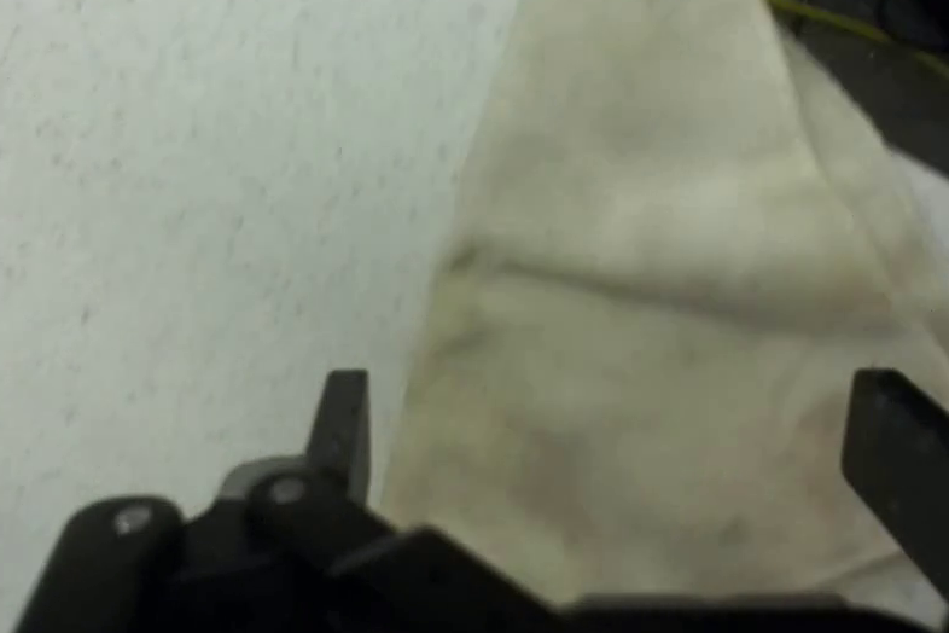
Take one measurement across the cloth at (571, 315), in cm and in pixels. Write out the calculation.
Physical span ≈ 17.7 cm
Opposite edges: (399, 431), (866, 120)
Apparent span = √((866 − 399)² + (431 − 120)²) = 561 px
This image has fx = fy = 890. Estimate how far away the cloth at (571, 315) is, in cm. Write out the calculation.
Depth = focal length × physical span / apparent span = 890 × 17.7 / 561 = 28.1 cm
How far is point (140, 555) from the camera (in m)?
0.101
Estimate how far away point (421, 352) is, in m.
0.301
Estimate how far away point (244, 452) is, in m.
0.324
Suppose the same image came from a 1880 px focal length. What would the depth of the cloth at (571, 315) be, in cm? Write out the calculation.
Depth = focal length × physical span / apparent span = 1880 × 17.7 / 561 = 59.3 cm
